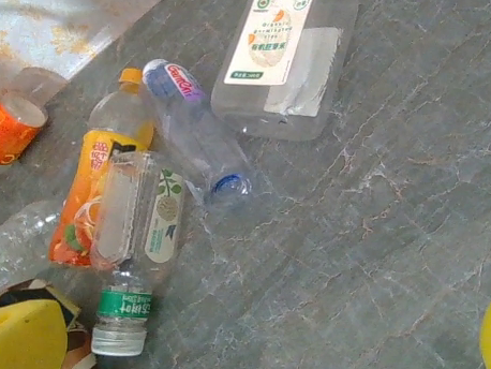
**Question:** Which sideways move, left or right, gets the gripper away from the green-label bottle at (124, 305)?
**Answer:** Right.

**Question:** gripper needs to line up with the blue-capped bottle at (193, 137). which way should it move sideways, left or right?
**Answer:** Left.

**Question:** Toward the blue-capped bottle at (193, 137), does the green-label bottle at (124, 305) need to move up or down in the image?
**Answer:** Up.

